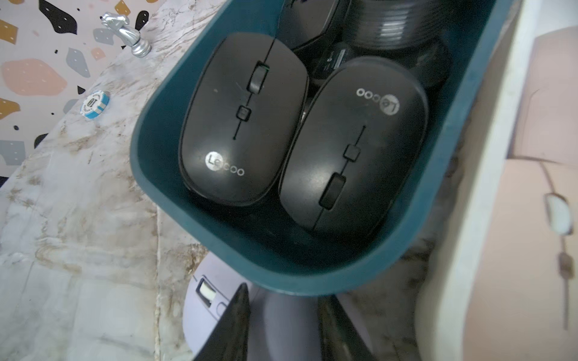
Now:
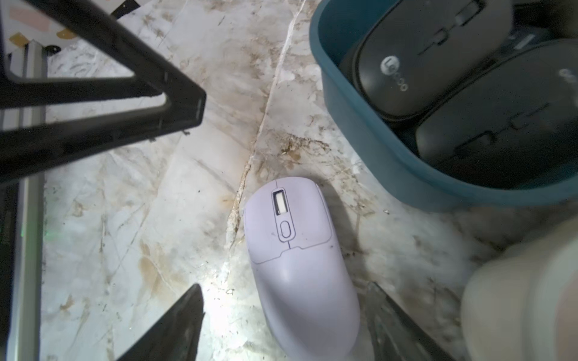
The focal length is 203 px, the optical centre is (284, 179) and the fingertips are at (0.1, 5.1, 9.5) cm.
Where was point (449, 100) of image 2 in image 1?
[290, 158]
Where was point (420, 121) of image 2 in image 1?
[278, 189]
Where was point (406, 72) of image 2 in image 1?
[233, 159]
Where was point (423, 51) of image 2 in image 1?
[236, 133]
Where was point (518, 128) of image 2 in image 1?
[355, 159]
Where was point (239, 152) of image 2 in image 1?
[143, 299]
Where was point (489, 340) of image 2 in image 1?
out of view
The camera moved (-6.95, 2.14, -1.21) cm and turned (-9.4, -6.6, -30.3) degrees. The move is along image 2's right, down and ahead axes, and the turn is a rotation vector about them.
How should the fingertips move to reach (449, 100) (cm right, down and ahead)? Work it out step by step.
In image 1: (290, 158)
Lens distortion: small
With the camera's turn undone = (290, 158) rotated by (9.4, 6.6, 30.3) degrees = (332, 137)
Disparity in x = 332 - 449 = -117 px
Pixels from centre = 332 - 284 = 48 px
Depth = (focal length × move right - pixels from centre × move ahead) / disparity = (203 × (-6.95) - 48 × (-1.21)) / (-117) = (-1410.85 - (-58.08)) / (-117) = -1352.77 / (-117) = 11.6 cm
Right of the camera ≈ 9.5 cm
Down from the camera ≈ -4.2 cm
From the fingertips = (right, down, depth) - fingertips = (9.5, -4.2, 11.6) - (0.1, 5.1, 9.5) = (9.4, -9.3, 2.1) cm
Would the fingertips close on that exact spot? no
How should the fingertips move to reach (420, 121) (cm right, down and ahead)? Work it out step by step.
In image 1: (278, 189)
Lens distortion: small
With the camera's turn undone = (278, 189) rotated by (9.4, 6.6, 30.3) degrees = (305, 159)
Disparity in x = 305 - 420 = -115 px
Pixels from centre = 305 - 284 = 21 px
Depth = (focal length × move right - pixels from centre × move ahead) / disparity = (203 × (-6.95) - 21 × (-1.21)) / (-115) = (-1410.85 - (-25.41)) / (-115) = -1385.44 / (-115) = 12.0 cm
Right of the camera ≈ 8.1 cm
Down from the camera ≈ -3.2 cm
From the fingertips = (right, down, depth) - fingertips = (8.1, -3.2, 12.0) - (0.1, 5.1, 9.5) = (8.0, -8.3, 2.5) cm
Would the fingertips close on that exact spot? no
